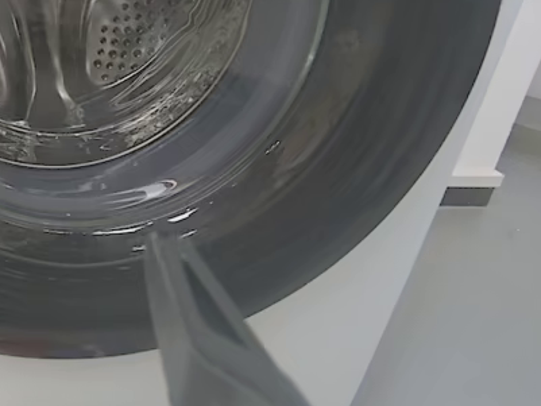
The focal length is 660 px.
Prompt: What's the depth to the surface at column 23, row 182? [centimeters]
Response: About 48.6 cm

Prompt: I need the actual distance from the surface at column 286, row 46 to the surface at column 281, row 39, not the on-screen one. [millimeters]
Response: About 7 mm

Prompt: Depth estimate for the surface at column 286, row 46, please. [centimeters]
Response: About 49.3 cm

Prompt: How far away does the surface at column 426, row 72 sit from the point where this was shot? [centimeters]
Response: About 47.8 cm

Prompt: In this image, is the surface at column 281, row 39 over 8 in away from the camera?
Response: Yes

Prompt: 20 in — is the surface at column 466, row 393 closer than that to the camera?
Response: No

